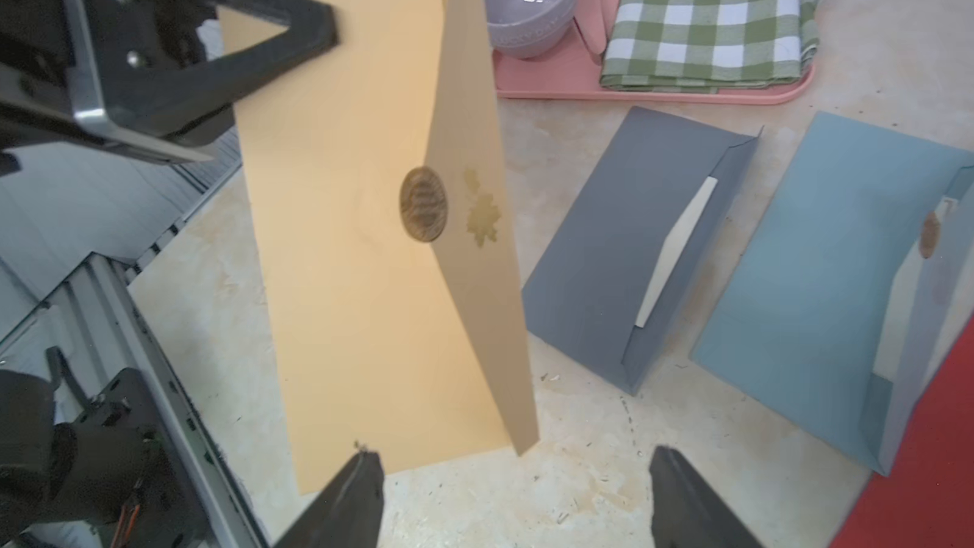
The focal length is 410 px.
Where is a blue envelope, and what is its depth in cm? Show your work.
Pixel: (829, 315)
Edge pixels: (788, 418), (900, 133)
Size in the image = sqrt((900 - 788)^2 + (418 - 133)^2) = 306 px
Actual size: about 21.2 cm
Distance from the camera = focal length * actual size / size in the image = 410 * 21.2 / 306 = 28.4 cm
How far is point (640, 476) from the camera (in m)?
0.250
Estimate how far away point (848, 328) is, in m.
0.254
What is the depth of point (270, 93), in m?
0.159
